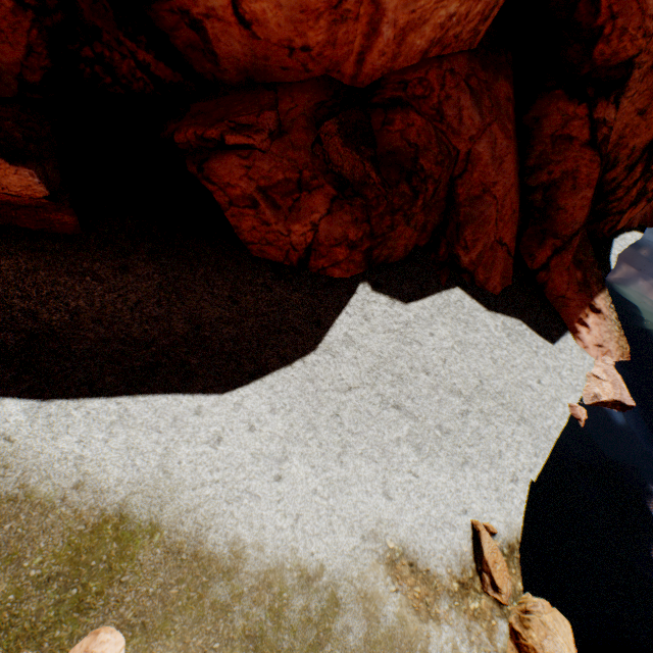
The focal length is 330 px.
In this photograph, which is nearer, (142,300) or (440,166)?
(142,300)

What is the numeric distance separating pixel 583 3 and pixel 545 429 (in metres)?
14.7

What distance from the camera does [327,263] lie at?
367 inches

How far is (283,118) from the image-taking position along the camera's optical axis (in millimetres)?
9477

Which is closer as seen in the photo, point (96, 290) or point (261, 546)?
point (261, 546)

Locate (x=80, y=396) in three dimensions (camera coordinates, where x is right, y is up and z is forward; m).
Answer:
(-5.09, -1.44, 6.75)

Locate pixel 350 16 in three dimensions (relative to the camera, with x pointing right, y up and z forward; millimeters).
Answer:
(681, 8795, 9273)

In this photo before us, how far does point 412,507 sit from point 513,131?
541 inches

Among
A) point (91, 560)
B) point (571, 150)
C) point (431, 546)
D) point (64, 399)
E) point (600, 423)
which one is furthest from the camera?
point (571, 150)

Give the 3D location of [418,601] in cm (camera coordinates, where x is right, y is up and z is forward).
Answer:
(191, -567, 674)

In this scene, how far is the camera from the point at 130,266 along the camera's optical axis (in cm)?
788

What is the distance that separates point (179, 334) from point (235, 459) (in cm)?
324

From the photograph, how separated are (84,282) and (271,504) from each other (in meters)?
6.45

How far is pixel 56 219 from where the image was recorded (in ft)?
23.0

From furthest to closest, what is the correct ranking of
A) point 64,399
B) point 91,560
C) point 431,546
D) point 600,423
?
point 600,423
point 431,546
point 64,399
point 91,560

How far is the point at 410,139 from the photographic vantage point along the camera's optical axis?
384 inches

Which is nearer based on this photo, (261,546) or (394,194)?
(261,546)

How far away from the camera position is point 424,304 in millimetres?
10344

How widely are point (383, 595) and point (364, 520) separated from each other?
1.31 metres

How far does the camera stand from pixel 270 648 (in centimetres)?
548

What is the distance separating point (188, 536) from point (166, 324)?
177 inches

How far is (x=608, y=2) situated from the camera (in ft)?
36.1

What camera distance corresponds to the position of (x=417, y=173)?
9.66m
